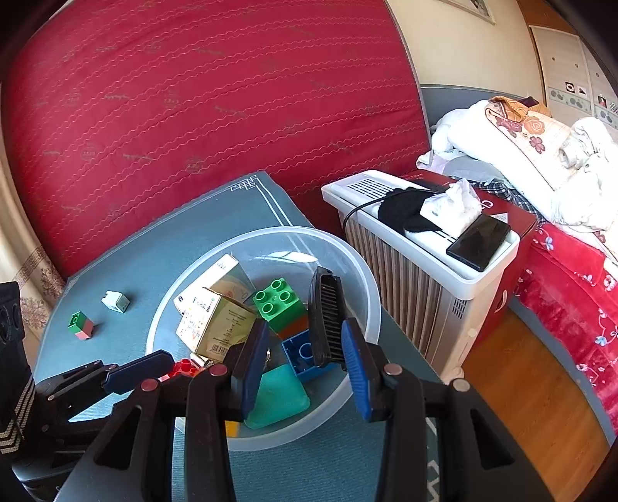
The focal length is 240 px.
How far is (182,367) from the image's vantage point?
174 mm

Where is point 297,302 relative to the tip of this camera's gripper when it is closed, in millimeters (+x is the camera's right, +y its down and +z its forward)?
(-6, -9, 45)

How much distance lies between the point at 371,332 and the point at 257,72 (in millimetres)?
759

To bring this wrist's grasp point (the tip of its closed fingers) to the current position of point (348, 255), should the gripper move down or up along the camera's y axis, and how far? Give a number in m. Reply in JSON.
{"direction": "up", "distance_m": 0.045}

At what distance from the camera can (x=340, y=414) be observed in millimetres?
145

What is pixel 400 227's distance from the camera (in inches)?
17.27

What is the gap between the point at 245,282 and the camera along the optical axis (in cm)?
23.5

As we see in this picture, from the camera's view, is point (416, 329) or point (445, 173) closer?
point (416, 329)

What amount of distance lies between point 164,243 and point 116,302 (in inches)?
7.05

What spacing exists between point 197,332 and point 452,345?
515mm

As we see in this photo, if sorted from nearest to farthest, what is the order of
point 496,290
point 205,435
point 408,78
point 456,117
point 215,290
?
point 205,435 → point 215,290 → point 496,290 → point 408,78 → point 456,117

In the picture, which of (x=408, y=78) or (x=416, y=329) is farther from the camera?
(x=408, y=78)

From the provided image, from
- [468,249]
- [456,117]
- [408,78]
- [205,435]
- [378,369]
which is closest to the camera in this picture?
[205,435]

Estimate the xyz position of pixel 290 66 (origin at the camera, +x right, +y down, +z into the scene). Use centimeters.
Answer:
(-4.4, -62.2, 55.6)

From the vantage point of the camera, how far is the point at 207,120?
1.835 feet

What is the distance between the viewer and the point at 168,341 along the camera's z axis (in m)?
0.207

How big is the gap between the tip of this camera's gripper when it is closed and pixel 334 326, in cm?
4.0

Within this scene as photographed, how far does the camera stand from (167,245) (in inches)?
16.56

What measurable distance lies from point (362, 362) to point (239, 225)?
35.1 centimetres

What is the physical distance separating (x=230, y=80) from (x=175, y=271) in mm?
584

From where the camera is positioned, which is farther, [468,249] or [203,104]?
[203,104]

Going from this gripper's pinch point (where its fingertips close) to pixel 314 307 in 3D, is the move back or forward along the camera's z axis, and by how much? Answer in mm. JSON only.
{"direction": "forward", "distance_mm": 47}

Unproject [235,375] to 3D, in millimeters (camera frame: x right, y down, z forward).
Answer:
(-24, 39, 75)

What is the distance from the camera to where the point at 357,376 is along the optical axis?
0.082m

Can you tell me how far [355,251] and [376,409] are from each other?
0.511 ft

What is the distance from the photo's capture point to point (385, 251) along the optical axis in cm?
52.7

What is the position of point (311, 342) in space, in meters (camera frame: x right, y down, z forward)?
(0.005, 0.054, 0.158)
